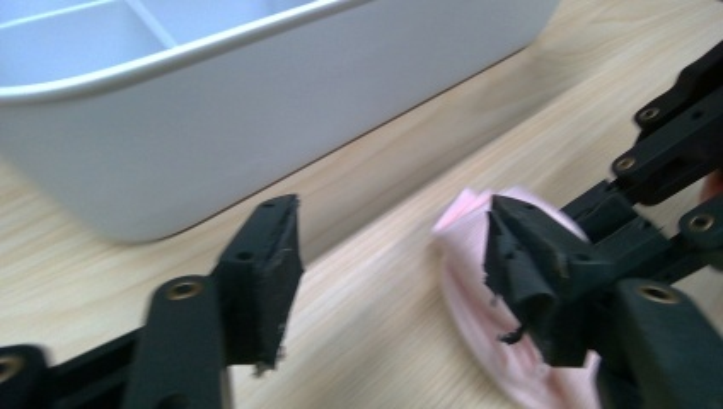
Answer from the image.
closer to viewer the cloth seen at 464,282 vs the spot at pixel 289,261: the spot at pixel 289,261
the spot at pixel 461,135 distance from viewpoint: 196 millimetres
the spot at pixel 14,152 z-depth: 96 millimetres
closer to viewer the spot at pixel 242,109 vs the spot at pixel 271,213: the spot at pixel 271,213
3D dist the spot at pixel 394,17 to the cloth seen at 464,282: 100 millimetres
the spot at pixel 394,17 camera depth: 133 millimetres
